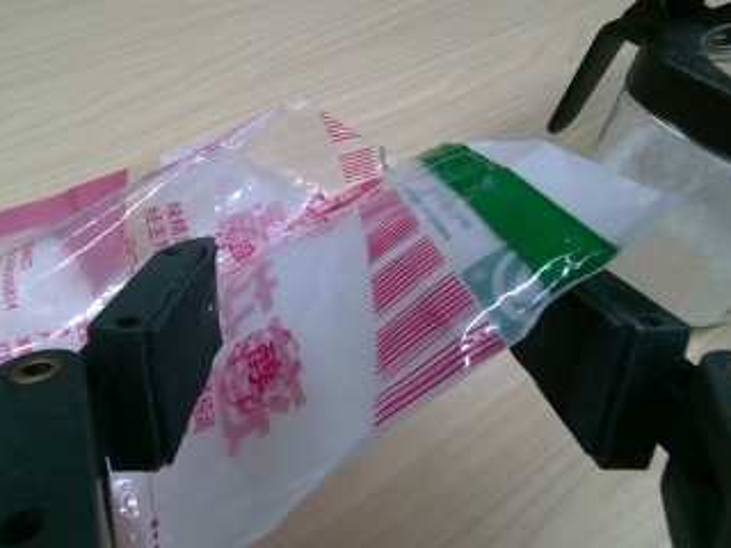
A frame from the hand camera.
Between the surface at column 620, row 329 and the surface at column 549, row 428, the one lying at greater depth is the surface at column 549, row 428.
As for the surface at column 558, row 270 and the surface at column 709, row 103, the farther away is the surface at column 709, row 103.
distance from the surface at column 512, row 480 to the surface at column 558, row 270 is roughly 4 inches
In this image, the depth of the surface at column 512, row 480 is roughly 6 inches.
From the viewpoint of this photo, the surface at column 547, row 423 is 6 inches away.
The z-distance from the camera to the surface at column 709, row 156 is 6 inches.
